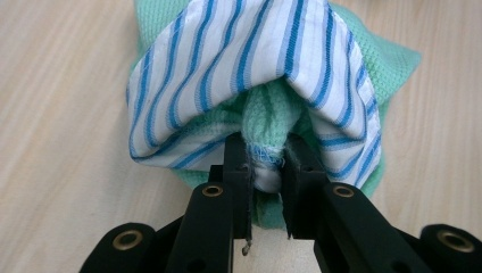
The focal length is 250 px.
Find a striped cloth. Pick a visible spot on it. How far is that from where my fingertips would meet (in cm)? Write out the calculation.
Where the fingertips would meet: at (263, 150), depth ≈ 11.2 cm
Striped cloth: at (237, 44), depth ≈ 8.1 cm
Forward = object depth - fingertip depth = 8.1 - 11.2 = -3.1 cm
Right of the fingertips ≈ -1.2 cm
Down from the fingertips ≈ -3.7 cm
Total distance = sqrt(forward^2 + right^2 + down^2) = sqrt((-3.1)^2 + (-1.2)^2 + (-3.7)^2) = 5.0 cm
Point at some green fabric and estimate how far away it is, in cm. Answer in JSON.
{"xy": [266, 122], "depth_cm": 9.1}
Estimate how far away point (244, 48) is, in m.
0.078
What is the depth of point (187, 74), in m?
0.090
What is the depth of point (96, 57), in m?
0.156
